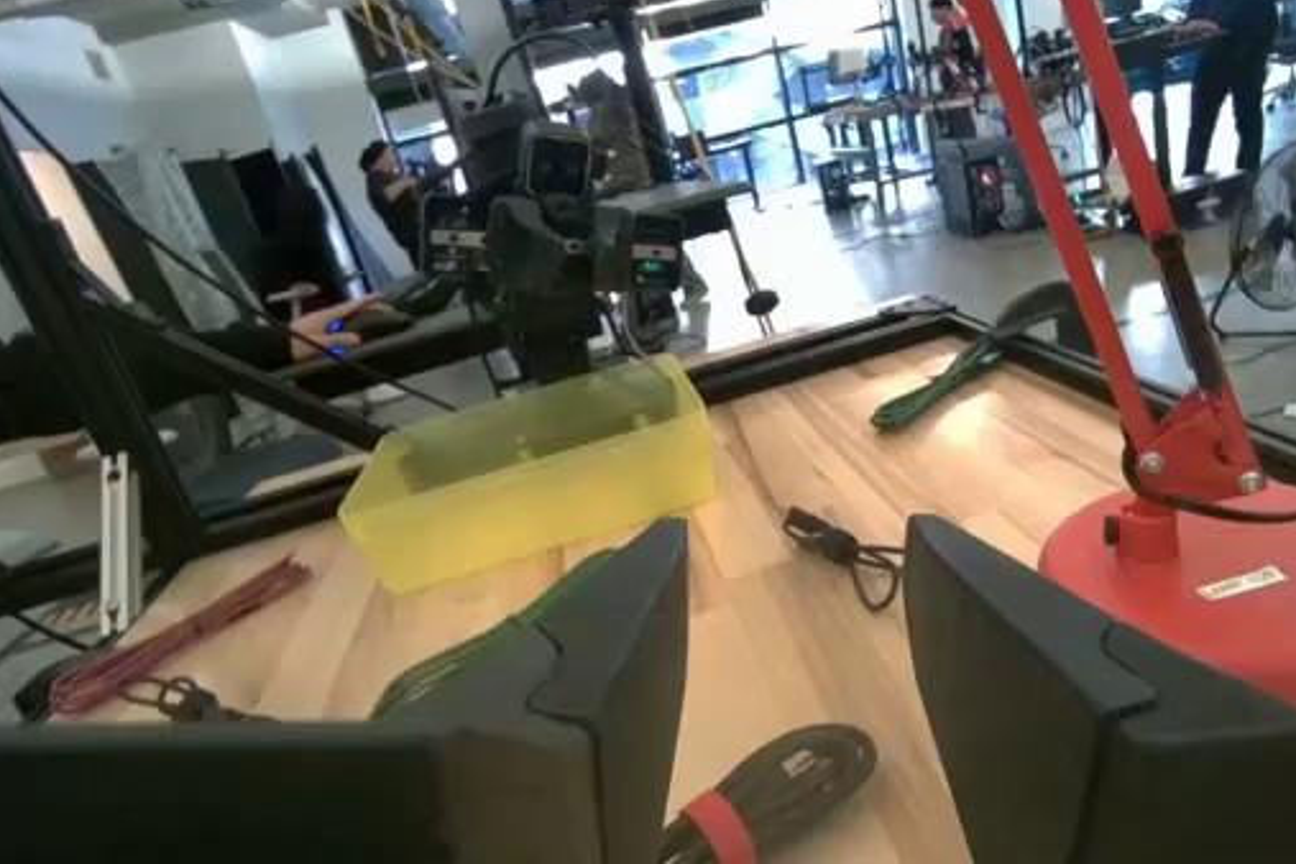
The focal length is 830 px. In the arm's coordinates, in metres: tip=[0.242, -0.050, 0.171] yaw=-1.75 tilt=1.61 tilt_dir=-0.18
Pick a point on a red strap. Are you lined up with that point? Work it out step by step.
Red strap: pixel (711, 811)
Where the gripper would land if lowered straight down: below the image
Offset right in the image ≈ -0.053 m
Offset up in the image ≈ 0.128 m
Image right, in the arm's axes = (cos(yaw), sin(yaw)) = (cos(-1.75), sin(-1.75)) = (-0.178, -0.984)
Image up, in the arm's axes = (-sin(yaw), cos(yaw)) = (0.984, -0.178)
Move = offset right * image right + offset up * image up = -0.053 * (-0.178, -0.984) + 0.128 * (0.984, -0.178) = (0.135, 0.029) m
Target = tip + move = (0.242, -0.050) + (0.135, 0.029) = (0.377, -0.021) m
Length of the move = sqrt(0.135^2 + 0.029^2) = 0.138 m
Lined up (within 0.02 m)? 0.138 >= 0.02, so no
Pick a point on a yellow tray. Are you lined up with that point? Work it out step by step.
Yellow tray: pixel (573, 458)
Where the gripper would land if lowered straight down: below the image
Offset right in the image ≈ -0.143 m
Offset up in the image ≈ 0.407 m
Image right, in the arm's axes = (cos(yaw), sin(yaw)) = (cos(-1.75), sin(-1.75)) = (-0.178, -0.984)
Image up, in the arm's axes = (-sin(yaw), cos(yaw)) = (0.984, -0.178)
Move = offset right * image right + offset up * image up = -0.143 * (-0.178, -0.984) + 0.407 * (0.984, -0.178) = (0.426, 0.068) m
Target = tip + move = (0.242, -0.050) + (0.426, 0.068) = (0.668, 0.018) m
Length of the move = sqrt(0.426^2 + 0.068^2) = 0.431 m
Lined up (within 0.02 m)? 0.431 >= 0.02, so no
